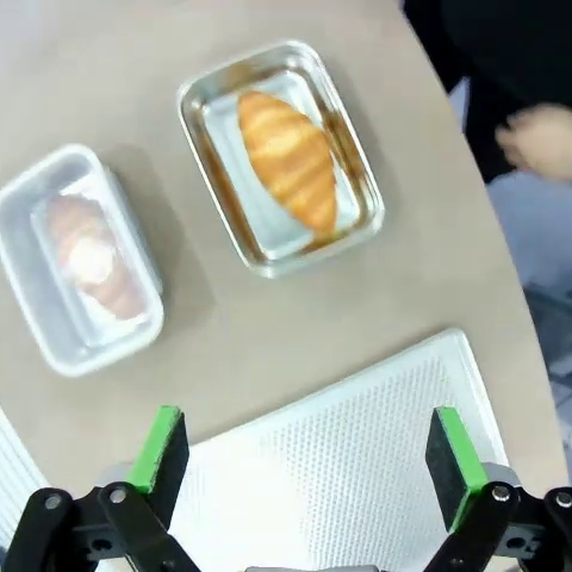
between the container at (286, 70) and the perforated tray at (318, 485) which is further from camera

That would be the perforated tray.

